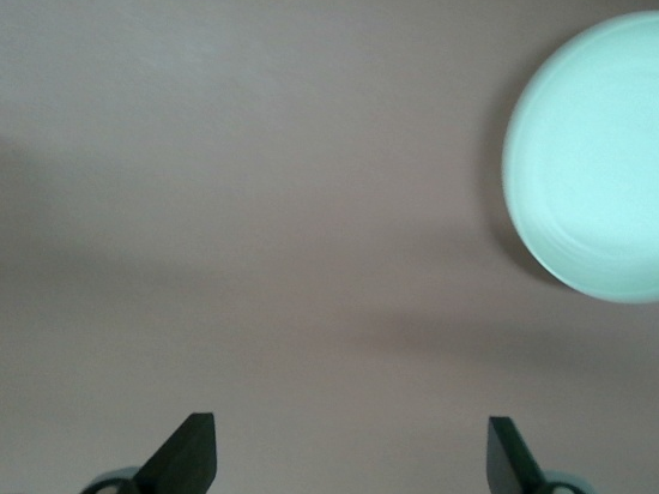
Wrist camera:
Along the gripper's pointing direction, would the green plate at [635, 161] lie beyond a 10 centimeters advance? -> Yes
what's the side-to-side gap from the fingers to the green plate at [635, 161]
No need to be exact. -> Approximately 22 centimeters right.
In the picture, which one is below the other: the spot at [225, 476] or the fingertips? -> In the picture, the spot at [225, 476] is below the fingertips.
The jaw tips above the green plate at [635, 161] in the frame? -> No.
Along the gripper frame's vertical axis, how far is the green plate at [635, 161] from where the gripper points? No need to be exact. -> It's 11 centimeters up.
